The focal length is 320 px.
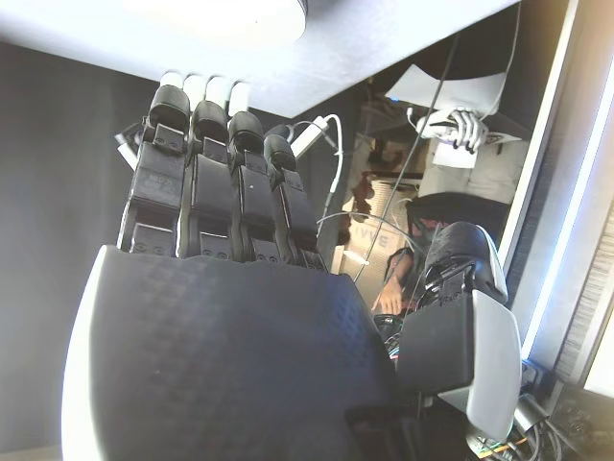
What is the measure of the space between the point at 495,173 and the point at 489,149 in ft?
0.335

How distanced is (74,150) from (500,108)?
1108mm

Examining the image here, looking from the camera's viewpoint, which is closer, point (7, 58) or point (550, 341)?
point (550, 341)

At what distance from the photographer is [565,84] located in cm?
40.3

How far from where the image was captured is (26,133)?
62.6cm

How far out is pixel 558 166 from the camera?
0.394 metres

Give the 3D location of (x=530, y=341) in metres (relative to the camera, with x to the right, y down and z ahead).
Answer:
(0.273, 0.113, 0.402)

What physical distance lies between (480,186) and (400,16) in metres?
1.211

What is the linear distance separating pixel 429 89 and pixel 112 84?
802mm

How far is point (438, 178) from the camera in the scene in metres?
1.399

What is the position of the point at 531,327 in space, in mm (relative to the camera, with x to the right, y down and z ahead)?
(275, 96, 401)

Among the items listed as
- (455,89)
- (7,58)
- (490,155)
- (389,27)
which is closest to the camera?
(389,27)

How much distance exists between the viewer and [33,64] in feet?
2.017

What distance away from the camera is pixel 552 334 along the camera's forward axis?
38.0cm

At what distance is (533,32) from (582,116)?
2.277 feet

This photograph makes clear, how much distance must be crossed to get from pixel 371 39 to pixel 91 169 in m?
0.701

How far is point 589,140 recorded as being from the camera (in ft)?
1.192

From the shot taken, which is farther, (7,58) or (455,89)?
(455,89)

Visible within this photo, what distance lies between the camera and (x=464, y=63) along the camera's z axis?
836 millimetres

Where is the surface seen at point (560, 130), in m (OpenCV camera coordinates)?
(0.313, -0.158, 0.399)

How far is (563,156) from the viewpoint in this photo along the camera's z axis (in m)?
0.390

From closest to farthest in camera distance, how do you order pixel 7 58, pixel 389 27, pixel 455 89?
1. pixel 389 27
2. pixel 7 58
3. pixel 455 89

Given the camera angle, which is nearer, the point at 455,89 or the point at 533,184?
the point at 533,184
